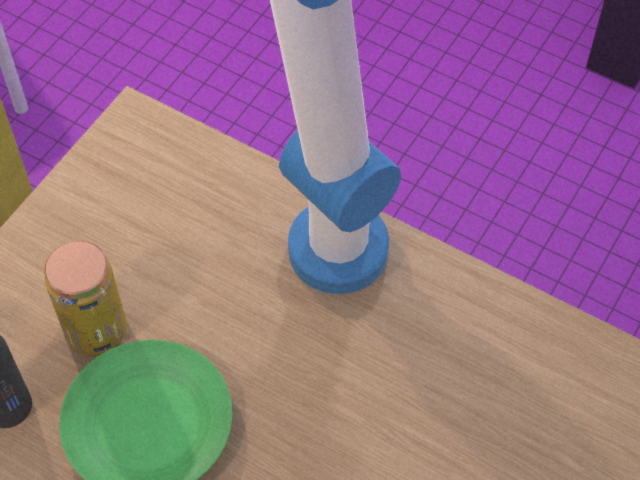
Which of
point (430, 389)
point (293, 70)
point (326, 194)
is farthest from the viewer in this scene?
point (430, 389)

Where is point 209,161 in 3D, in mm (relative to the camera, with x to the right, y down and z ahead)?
(-153, -108, 1704)

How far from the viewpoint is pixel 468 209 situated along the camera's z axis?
2486 millimetres

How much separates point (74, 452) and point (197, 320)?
231 mm

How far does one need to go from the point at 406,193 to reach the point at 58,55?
2.741ft

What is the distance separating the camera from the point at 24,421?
1495mm

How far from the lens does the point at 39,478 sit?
4.774 feet

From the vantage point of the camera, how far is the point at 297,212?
1.66 m

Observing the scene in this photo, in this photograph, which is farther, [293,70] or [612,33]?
[612,33]

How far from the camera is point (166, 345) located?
1525 mm

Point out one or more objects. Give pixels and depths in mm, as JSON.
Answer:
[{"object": "plate", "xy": [146, 414], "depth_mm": 1495}]

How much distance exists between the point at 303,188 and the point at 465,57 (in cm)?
133.6

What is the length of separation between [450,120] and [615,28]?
1.266 feet

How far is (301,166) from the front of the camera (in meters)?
1.44

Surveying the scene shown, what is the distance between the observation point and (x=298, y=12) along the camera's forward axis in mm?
1144

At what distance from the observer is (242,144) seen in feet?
5.64

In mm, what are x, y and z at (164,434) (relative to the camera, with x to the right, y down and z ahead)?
(-187, 233, 1481)

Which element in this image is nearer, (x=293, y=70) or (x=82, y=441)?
(x=293, y=70)
